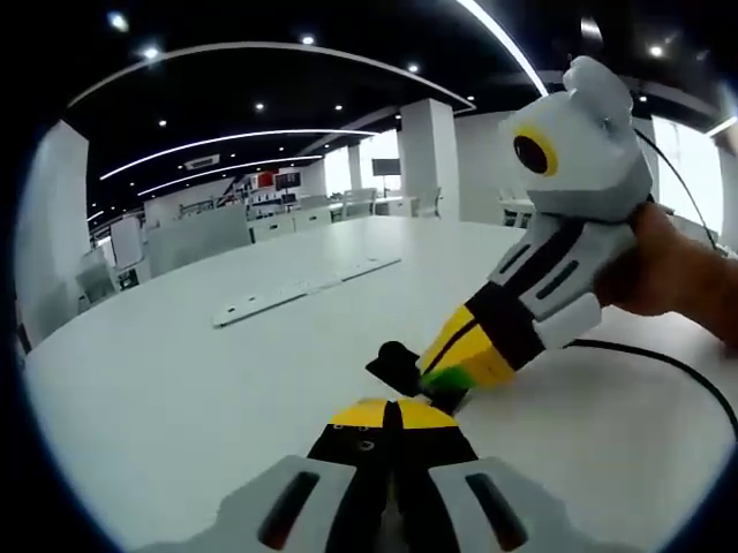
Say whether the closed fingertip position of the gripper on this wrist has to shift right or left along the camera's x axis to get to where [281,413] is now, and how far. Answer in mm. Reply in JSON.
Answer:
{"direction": "left", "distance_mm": 63}

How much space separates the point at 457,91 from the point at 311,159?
4399 millimetres

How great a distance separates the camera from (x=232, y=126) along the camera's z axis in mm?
3261

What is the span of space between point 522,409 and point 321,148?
284.11 inches

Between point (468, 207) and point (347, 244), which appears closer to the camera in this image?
point (347, 244)

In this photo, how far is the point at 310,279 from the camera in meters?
0.356

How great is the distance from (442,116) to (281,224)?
11.644 feet

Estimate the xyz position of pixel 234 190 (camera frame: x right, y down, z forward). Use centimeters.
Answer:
(-406.9, -251.6, 530.6)

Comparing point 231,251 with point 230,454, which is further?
point 231,251

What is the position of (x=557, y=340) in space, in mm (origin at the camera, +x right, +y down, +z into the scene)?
(76, 25, 86)

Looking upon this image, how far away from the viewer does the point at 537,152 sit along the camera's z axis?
0.276ft

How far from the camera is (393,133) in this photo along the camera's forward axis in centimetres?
532.7

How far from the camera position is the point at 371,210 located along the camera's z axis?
270.3cm

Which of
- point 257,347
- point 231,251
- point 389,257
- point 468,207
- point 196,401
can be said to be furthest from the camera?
point 468,207

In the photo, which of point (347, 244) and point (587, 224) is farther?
point (347, 244)

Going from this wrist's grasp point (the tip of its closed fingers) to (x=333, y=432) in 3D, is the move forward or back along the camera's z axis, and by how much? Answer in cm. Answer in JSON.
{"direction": "back", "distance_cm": 5.2}

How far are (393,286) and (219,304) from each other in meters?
0.254

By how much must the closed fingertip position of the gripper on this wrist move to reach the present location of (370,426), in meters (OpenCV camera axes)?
(-0.003, 0.001, -0.047)

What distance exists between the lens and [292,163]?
619.3cm

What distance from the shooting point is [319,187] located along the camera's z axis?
6.108 meters

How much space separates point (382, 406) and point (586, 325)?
97mm

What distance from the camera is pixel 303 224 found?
7.263 ft

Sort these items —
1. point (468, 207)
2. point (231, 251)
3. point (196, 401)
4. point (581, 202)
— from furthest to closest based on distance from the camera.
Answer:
point (468, 207)
point (231, 251)
point (196, 401)
point (581, 202)

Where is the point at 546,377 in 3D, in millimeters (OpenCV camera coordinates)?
(111, 64, 132)

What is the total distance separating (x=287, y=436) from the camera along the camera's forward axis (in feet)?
0.370

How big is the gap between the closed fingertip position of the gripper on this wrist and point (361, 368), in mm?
49

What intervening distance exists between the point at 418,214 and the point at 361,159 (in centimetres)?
369.4
